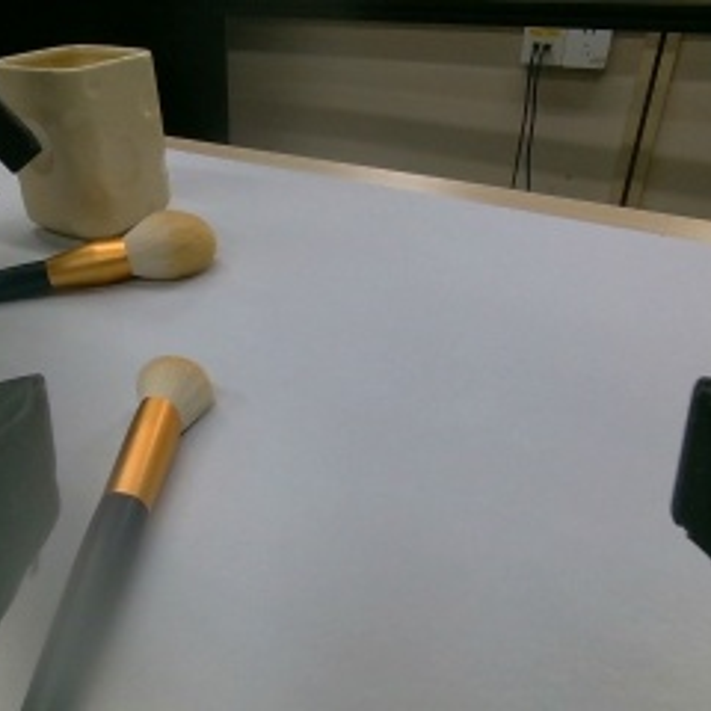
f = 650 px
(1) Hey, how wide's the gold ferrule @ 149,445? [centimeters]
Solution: 1.7 cm
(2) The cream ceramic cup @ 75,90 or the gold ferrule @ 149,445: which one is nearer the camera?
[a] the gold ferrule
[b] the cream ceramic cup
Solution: [a] the gold ferrule
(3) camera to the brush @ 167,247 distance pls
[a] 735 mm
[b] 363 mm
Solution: [b] 363 mm
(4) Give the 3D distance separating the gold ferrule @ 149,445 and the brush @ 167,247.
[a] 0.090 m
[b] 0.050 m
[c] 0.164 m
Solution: [c] 0.164 m
